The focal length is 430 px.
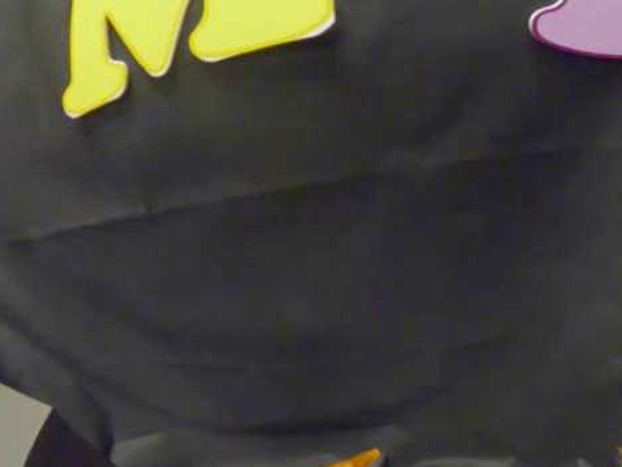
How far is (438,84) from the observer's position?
351mm

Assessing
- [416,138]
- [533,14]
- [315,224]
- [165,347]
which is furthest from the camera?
[165,347]

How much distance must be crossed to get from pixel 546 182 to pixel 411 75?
0.18m

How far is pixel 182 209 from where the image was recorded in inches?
19.16

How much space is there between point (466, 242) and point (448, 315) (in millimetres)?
116

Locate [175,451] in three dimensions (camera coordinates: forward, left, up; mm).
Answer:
(836, 372, -512)

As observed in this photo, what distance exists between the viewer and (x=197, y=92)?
0.41 metres

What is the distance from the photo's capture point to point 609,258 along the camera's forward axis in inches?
14.87

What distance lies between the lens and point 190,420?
0.77 m

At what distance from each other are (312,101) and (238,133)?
3.28 inches

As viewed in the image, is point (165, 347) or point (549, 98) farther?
point (165, 347)

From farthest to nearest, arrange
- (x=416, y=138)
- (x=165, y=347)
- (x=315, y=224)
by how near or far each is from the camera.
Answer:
(x=165, y=347) > (x=315, y=224) > (x=416, y=138)

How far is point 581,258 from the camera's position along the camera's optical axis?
0.39 m

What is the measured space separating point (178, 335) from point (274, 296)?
20.1cm

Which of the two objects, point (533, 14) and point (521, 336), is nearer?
point (533, 14)

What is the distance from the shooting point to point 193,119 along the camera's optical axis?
1.393 ft

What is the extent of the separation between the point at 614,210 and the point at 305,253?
1.093 ft

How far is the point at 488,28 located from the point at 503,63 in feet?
0.13

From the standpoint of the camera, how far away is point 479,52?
325 mm

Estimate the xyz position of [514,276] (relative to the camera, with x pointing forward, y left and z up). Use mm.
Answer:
(432, -221, -53)

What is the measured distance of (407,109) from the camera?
37.0 centimetres

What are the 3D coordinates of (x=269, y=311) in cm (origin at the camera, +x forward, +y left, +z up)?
(54.1, 5.6, -10.7)
